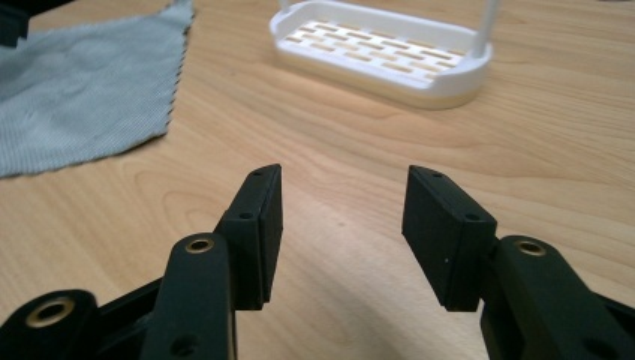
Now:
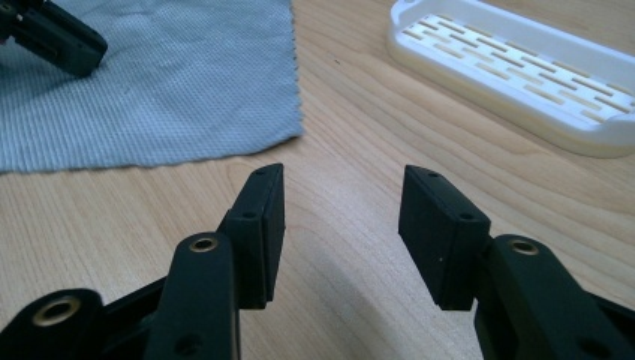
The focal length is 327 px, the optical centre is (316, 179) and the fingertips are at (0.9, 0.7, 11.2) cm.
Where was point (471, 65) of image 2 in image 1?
[340, 55]
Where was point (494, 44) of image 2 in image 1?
[361, 35]
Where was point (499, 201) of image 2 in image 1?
[363, 158]
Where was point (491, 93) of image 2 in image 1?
[356, 74]
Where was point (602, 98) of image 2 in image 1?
[442, 62]
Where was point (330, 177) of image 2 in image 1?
[224, 167]
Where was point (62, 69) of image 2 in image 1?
out of view
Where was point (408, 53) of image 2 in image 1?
[289, 55]
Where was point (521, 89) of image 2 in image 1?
[380, 66]
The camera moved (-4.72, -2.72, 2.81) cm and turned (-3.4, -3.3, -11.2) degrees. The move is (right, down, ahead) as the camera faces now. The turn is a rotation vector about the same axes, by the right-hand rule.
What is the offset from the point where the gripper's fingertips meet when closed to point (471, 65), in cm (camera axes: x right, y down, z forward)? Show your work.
Match in image 1: (340, 55)
Lens distortion: small
Without the rotation = (340, 55) rotated by (3.4, 3.3, 11.2) degrees = (386, 40)
Shift in x = 386 − 471 = -85 px
Pixels from centre = 386 − 316 = 70 px
Depth = (focal length × move right − pixels from centre × move ahead) ÷ shift = (327 × (-4.72) − 70 × 2.81) ÷ (-85) = (-1543.44 − 196.7) ÷ (-85) = -1740.14 ÷ (-85) = 20.5 cm
Right of the camera = (x − centre x) × depth ÷ focal length = (471 − 316) × 20.5 ÷ 327 = 9.7 cm
Down from the camera = (y − centre y) × depth ÷ focal length = (65 − 179) × 20.5 ÷ 327 = -7.1 cm
From the fingertips = (right, down, depth) − fingertips = (9.7, -7.1, 20.5) − (0.9, 0.7, 11.2) = (8.8, -7.8, 9.3) cm
If I closed now, would that point be between the fingertips? no
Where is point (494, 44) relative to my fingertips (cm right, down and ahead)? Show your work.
Match in image 1: (361, 35)
Lens distortion: small
Without the rotation = (361, 35) rotated by (3.4, 3.3, 11.2) degrees = (412, 23)
Shift in x = 412 − 494 = -82 px
Pixels from centre = 412 − 316 = 96 px
Depth = (focal length × move right − pixels from centre × move ahead) ÷ shift = (327 × (-4.72) − 96 × 2.81) ÷ (-82) = (-1543.44 − 269.76) ÷ (-82) = -1813.2 ÷ (-82) = 22.1 cm
Right of the camera ≈ 12.2 cm
Down from the camera ≈ -9.3 cm
From the fingertips = (right, down, depth) − fingertips = (12.2, -9.3, 22.1) − (0.9, 0.7, 11.2) = (11.3, -10.0, 10.9) cm
If I closed now, would that point be between the fingertips? no
